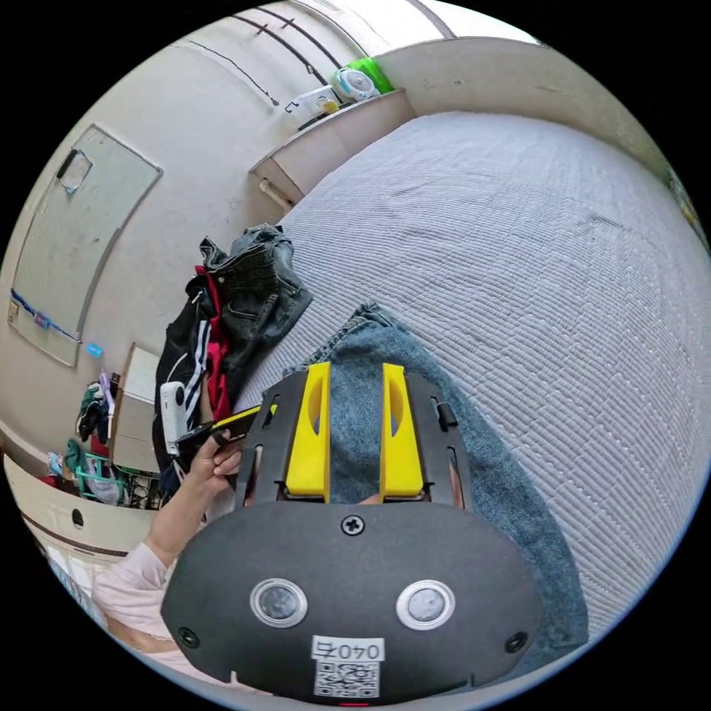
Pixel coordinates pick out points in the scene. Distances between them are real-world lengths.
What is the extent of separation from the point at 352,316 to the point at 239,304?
22.3cm

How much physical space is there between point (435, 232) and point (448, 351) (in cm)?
19.4

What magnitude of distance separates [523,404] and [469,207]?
0.310 meters

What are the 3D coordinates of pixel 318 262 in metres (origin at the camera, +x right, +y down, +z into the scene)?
(-0.077, -0.194, 0.374)

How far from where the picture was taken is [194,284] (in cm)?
35.6

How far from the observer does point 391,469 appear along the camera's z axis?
0.064 m

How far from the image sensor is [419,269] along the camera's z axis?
258 mm

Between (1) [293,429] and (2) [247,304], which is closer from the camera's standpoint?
(1) [293,429]

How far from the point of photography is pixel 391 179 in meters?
0.386

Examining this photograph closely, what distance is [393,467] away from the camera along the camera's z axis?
6.5 cm

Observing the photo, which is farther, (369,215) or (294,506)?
(369,215)

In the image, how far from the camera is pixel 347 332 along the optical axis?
255 mm

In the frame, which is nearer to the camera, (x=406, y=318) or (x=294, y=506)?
(x=294, y=506)

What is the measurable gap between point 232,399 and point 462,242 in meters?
0.448

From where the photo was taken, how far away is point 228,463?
0.766 ft

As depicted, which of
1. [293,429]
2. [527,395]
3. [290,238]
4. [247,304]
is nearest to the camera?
[293,429]

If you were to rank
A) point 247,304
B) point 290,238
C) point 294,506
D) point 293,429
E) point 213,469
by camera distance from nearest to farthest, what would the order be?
1. point 294,506
2. point 293,429
3. point 213,469
4. point 247,304
5. point 290,238

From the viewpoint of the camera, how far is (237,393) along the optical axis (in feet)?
1.121

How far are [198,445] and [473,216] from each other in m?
0.524

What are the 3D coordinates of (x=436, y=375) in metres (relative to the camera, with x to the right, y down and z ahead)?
(0.078, 0.012, 0.197)

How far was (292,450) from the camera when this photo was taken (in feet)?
0.228

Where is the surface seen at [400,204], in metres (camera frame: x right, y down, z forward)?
(0.082, -0.308, 0.331)

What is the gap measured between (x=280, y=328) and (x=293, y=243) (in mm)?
276
